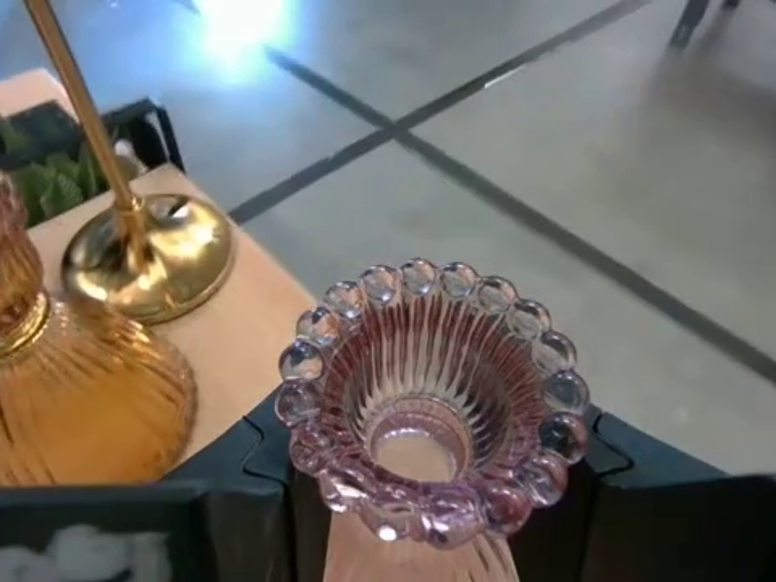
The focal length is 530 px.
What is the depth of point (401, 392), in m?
0.09
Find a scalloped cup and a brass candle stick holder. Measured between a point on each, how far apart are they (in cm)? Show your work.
Scalloped cup: pixel (430, 401), depth ≈ 8.6 cm
Brass candle stick holder: pixel (147, 257), depth ≈ 19.5 cm
Difference in the image plane ≈ 9.6 cm
Depth difference = 19.5 - 8.6 = 10.9 cm
Straight-line distance = √(difference in the image plane² + depth difference²) = √(9.6² + 10.9²) = 14.5 cm
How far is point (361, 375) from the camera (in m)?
0.08
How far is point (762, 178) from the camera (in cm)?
176.2
